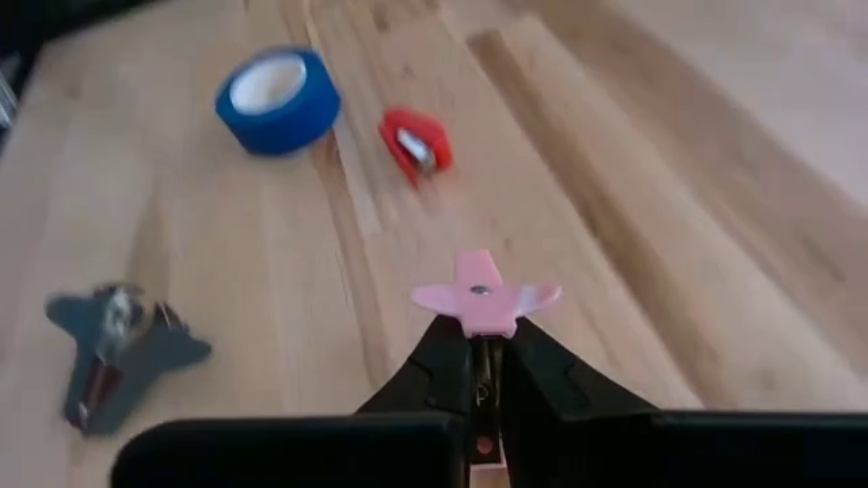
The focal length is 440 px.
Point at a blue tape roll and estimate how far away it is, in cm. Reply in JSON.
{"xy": [278, 99], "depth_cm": 23.2}
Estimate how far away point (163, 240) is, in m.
0.224
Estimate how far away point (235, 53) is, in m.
0.313
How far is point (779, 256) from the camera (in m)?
0.152
